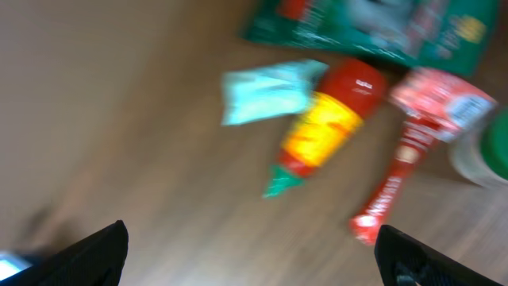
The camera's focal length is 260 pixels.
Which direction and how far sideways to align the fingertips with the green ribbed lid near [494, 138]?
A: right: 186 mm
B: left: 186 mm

A

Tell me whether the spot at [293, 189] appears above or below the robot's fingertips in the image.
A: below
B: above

B

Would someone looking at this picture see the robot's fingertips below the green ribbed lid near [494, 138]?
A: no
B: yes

B

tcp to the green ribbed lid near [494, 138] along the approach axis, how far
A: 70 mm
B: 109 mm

B

